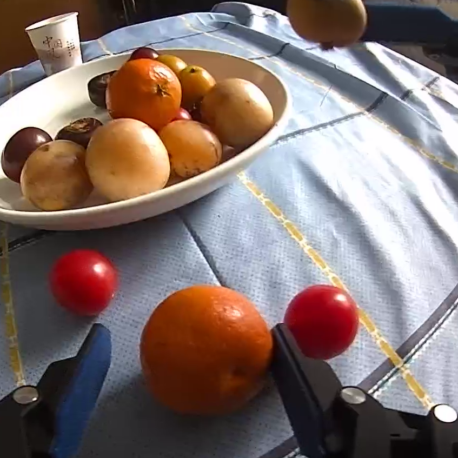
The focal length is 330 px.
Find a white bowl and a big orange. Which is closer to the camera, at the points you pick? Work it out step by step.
White bowl: pixel (56, 100), depth ≈ 29.0 cm
Big orange: pixel (206, 340), depth ≈ 9.8 cm
Depths: 9.8 < 29.0
Answer: big orange
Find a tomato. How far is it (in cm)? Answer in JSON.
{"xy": [320, 318], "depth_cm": 11.5}
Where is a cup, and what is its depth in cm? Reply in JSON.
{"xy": [53, 37], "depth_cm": 34.0}
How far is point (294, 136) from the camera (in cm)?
23.9
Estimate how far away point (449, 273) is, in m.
0.148
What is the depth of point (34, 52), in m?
0.968
